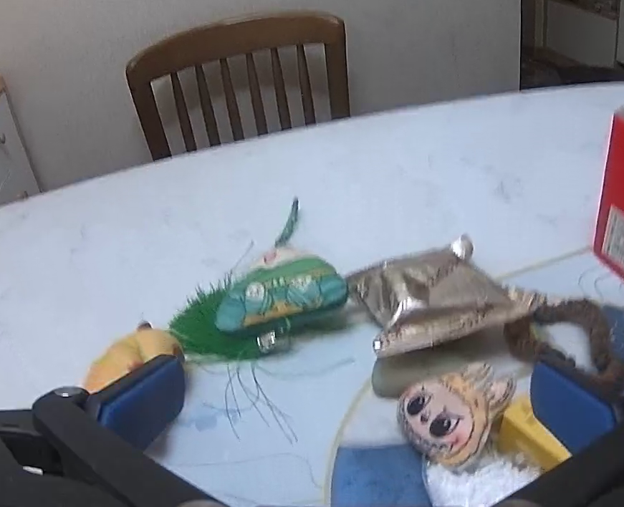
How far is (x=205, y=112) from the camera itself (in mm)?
1088

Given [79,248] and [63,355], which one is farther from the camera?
[79,248]

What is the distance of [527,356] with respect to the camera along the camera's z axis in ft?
0.931

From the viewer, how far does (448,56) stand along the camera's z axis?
1257mm

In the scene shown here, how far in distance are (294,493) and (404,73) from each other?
118.0 cm

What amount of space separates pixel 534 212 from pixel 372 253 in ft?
0.451

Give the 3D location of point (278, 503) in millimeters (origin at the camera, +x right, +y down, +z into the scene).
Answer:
(-18, 121, 239)

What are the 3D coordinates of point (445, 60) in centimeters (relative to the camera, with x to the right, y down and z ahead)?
(33.0, -48.9, 126.0)

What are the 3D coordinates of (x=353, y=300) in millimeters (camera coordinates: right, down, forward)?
(27, 31, 348)

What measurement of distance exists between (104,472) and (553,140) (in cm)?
51.6

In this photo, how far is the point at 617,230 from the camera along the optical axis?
31.5cm

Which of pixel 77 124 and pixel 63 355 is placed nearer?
pixel 63 355

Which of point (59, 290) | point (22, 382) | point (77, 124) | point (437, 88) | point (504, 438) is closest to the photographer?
point (504, 438)

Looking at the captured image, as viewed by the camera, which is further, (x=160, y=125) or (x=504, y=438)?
(x=160, y=125)

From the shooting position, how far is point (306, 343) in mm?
323

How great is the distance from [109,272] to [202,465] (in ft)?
0.680

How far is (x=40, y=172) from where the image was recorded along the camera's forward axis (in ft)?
3.738

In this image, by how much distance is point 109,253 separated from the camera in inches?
17.11

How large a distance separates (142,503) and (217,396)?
242mm

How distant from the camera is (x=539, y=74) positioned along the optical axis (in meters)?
2.641

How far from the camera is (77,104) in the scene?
108.6 centimetres

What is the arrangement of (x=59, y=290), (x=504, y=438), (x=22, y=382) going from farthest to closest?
(x=59, y=290) > (x=22, y=382) > (x=504, y=438)

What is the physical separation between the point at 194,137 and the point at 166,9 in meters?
0.290
